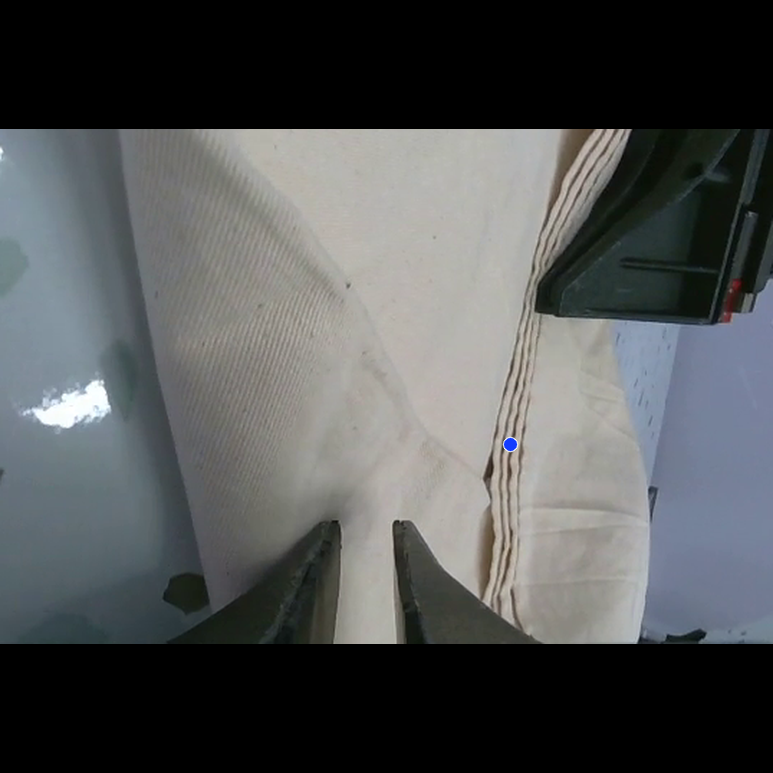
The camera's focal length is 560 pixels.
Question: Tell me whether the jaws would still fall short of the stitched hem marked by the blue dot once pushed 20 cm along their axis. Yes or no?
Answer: No

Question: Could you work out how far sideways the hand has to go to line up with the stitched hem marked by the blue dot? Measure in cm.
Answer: Right: 5.9 cm

